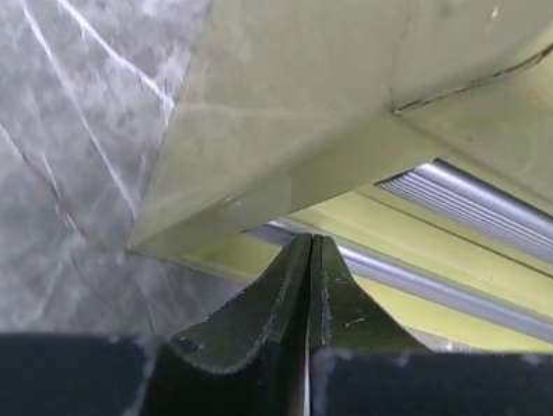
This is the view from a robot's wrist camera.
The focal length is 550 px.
For this photo, is the point at (335, 300) or the point at (315, 252) closer to the camera? Tell me briefly.
The point at (335, 300), it seems.
What's the camera depth reading for the point at (122, 165)? Measure in cm. Answer in a sentence.
I'd estimate 20.6 cm.
The point at (88, 163) is how far from the camera? Measure in cm. Tell me briefly.
Maybe 20.1 cm.
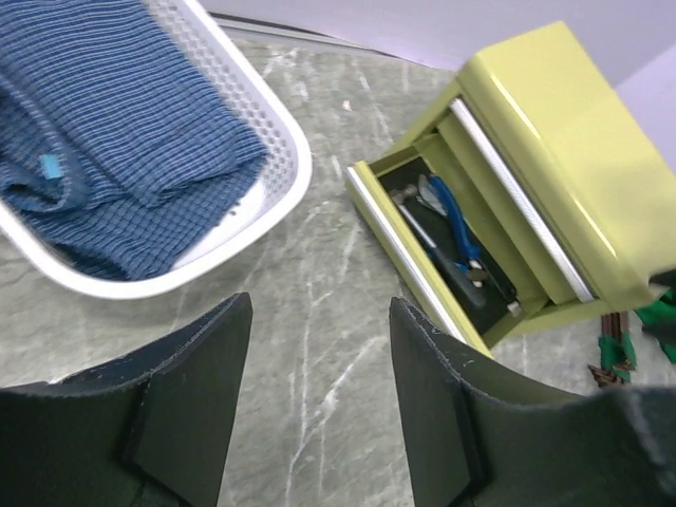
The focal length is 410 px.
For this photo, is the point at (202, 96) or the point at (382, 86) closer to the camera? Tell me briefly.
The point at (202, 96), it seems.
What's the camera depth reading for the point at (192, 194)? Measure in cm. Answer in a sentence.
I'd estimate 39.9 cm.
The point at (636, 330) is how far from the camera? Measure in cm. Tell me briefly.
Maybe 62.8 cm.
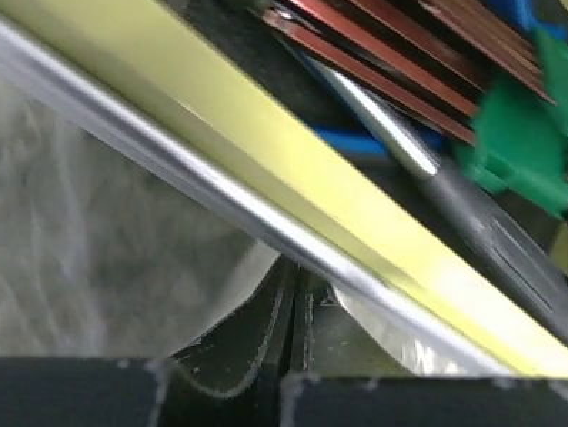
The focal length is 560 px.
For this photo, is the point at (147, 270) or the point at (149, 96) closer to the camera? Tell me briefly.
The point at (149, 96), it seems.
What's the camera depth reading for the point at (525, 279)? Measure in cm. Answer in a sentence.
I'd estimate 16.1 cm.
The point at (467, 270) is how far from the camera? Measure in cm. Tell me briefly.
Maybe 12.9 cm.
